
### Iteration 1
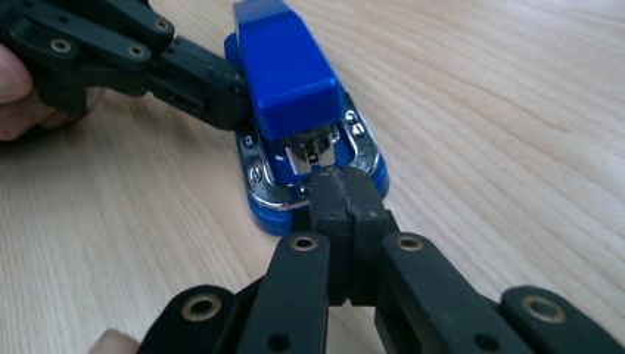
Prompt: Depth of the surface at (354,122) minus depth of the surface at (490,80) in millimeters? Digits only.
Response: -24

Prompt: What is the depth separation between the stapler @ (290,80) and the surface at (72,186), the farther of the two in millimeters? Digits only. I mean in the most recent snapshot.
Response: 72

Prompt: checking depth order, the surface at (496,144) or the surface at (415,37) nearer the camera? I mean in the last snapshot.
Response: surface at (496,144)


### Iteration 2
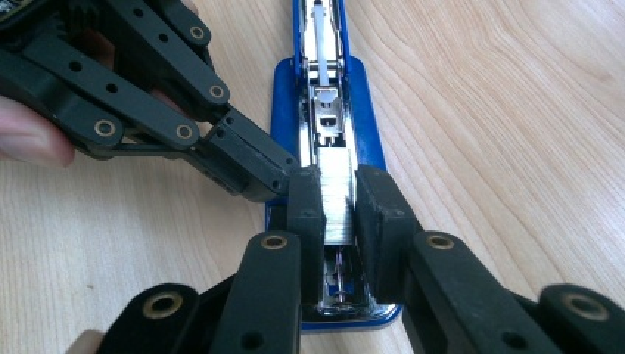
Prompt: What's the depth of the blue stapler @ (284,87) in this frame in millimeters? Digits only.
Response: 164

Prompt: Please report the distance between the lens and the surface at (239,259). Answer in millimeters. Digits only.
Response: 141


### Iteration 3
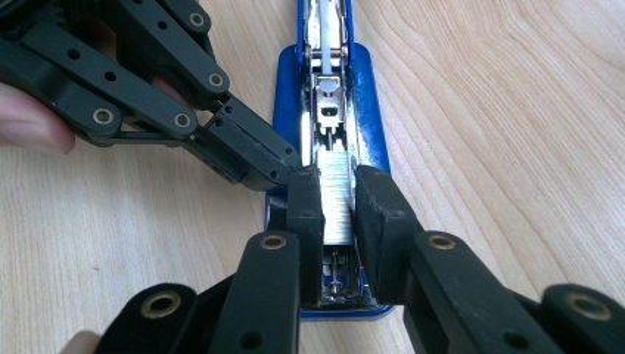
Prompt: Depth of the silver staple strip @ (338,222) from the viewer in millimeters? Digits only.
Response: 95

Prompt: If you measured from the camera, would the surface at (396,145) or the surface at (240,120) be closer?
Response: surface at (240,120)

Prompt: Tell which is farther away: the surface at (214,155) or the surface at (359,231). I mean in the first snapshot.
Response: surface at (214,155)


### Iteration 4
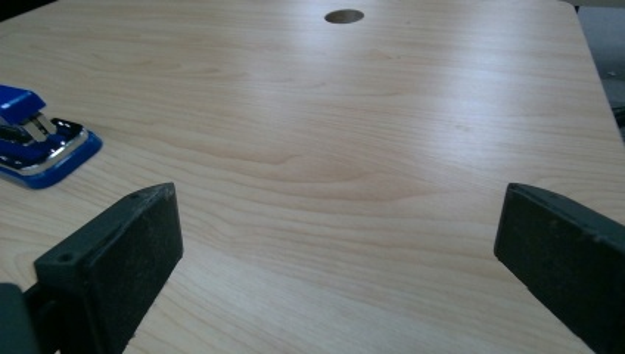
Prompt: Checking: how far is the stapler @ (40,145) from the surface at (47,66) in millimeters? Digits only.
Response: 219

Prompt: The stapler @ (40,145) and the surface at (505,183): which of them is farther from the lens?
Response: stapler @ (40,145)

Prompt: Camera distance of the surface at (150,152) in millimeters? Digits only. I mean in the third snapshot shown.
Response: 161

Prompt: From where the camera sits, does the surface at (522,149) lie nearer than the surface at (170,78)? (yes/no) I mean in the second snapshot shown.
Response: No.

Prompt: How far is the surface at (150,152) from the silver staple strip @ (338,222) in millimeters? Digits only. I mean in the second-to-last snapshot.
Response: 113

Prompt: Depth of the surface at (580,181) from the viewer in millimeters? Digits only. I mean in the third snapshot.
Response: 151

